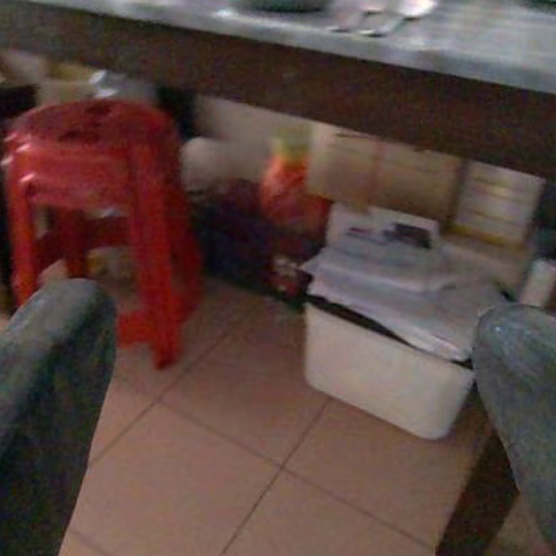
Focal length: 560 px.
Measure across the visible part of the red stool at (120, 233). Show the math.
Physical size ≈ 33.4 cm
Edges: (11, 244), (190, 226)
Size in pixels = √((190 − 11)² + (244 − 226)²) = 180 px
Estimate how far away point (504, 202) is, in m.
1.048
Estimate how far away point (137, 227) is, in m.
0.981
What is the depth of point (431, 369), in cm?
93.5
